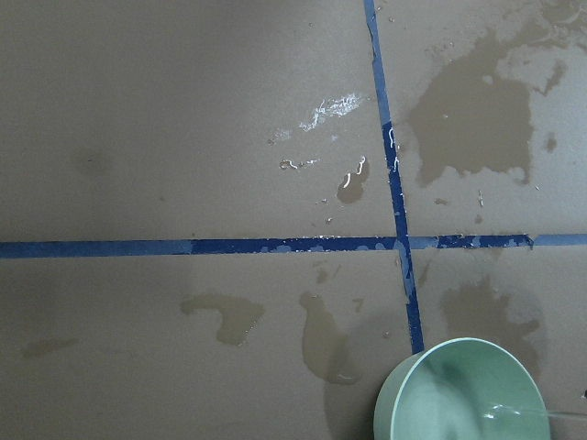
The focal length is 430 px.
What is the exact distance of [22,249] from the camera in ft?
0.829

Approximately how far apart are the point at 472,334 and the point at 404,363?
0.076 m

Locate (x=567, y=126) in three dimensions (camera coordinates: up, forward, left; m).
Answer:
(0.093, 0.412, -0.265)

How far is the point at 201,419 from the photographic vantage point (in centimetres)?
26.0

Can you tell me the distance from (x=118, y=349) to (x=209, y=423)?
0.071m

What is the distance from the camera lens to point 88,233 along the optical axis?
26.5cm

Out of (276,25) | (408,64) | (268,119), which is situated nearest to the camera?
(268,119)

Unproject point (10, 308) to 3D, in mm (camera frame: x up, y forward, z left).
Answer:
(-49, 244, 163)

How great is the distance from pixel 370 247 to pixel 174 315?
0.484ft

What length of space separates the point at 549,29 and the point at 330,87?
0.889ft

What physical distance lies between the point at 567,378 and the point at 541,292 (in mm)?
70

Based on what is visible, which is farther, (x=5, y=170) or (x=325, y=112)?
(x=325, y=112)

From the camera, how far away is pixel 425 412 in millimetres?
299

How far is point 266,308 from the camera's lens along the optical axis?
0.287 m

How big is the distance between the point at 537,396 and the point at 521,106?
0.258 m

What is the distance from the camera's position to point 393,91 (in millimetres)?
360

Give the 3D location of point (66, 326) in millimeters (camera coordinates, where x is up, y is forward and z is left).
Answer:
(-61, 250, 134)

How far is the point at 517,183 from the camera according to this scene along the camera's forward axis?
1.234 feet

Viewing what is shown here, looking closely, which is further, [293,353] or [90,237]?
[293,353]

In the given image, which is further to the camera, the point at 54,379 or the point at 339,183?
the point at 339,183

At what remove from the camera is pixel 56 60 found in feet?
0.932

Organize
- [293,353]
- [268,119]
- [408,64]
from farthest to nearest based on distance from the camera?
[408,64] → [268,119] → [293,353]

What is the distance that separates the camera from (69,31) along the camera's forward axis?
29.1 centimetres
